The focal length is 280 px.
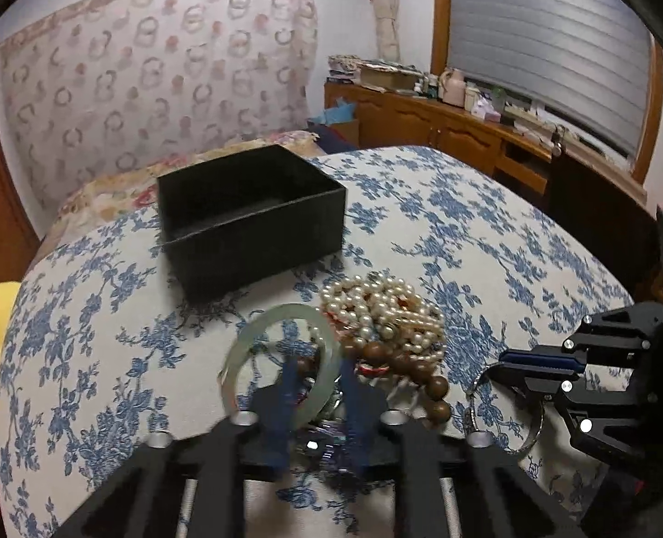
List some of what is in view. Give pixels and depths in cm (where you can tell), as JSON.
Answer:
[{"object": "black box", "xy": [251, 221], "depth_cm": 16.6}, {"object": "jade bangle", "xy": [281, 356]}]

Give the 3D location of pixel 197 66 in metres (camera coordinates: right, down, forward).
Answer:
(-0.871, -1.402, 1.378)

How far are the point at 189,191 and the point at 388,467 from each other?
10.55 inches

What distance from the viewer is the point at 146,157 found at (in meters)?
1.56

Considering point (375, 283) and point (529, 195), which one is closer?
point (375, 283)

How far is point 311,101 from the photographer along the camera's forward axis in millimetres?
1996

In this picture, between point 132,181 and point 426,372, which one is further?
point 132,181

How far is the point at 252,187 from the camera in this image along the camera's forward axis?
27.4 cm

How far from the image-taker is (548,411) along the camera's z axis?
128 mm

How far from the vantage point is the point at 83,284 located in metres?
0.19

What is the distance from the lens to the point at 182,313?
177 mm

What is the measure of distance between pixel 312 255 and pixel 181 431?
0.15 m

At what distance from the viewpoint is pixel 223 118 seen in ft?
5.67

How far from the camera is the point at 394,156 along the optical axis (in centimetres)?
41.1

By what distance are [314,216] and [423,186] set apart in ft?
0.68

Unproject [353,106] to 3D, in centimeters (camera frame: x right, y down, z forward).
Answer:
(17.0, -116.9, 177.4)

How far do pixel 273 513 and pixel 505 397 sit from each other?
0.15 meters

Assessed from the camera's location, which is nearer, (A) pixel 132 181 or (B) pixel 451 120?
(A) pixel 132 181
